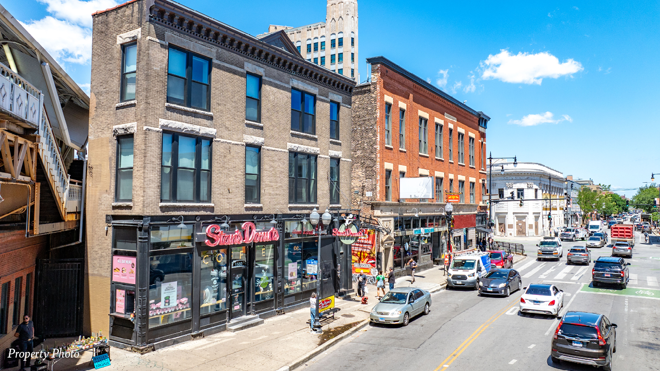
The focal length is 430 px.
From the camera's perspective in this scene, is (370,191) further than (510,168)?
No

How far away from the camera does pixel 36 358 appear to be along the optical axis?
13.9 meters

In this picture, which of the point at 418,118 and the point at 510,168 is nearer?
the point at 418,118

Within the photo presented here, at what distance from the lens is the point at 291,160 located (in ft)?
75.5

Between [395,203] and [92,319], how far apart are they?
20.7m

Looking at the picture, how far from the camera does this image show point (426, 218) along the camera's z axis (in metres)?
36.7

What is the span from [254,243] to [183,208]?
4127mm

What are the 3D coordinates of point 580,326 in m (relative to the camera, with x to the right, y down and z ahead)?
(7.87, 4.43, 13.72)

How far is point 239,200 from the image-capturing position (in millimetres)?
19790

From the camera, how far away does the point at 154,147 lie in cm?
1659

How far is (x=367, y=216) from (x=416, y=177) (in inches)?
208

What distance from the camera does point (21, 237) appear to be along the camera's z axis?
15.4m

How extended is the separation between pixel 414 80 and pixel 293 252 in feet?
64.1

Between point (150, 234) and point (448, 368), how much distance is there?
37.5 feet

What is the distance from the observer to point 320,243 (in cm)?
1898

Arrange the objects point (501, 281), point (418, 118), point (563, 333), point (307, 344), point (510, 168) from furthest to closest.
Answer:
point (510, 168) > point (418, 118) > point (501, 281) > point (307, 344) > point (563, 333)

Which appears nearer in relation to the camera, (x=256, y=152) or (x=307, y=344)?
(x=307, y=344)

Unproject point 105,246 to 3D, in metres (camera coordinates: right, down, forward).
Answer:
(-8.86, 2.39, 17.11)

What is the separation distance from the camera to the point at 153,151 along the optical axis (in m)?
16.6

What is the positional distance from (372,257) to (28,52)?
2180 cm

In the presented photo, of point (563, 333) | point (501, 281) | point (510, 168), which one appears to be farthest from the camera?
point (510, 168)

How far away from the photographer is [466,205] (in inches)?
1755

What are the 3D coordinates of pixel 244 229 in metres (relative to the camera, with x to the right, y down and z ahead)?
(-3.83, 1.99, 19.48)
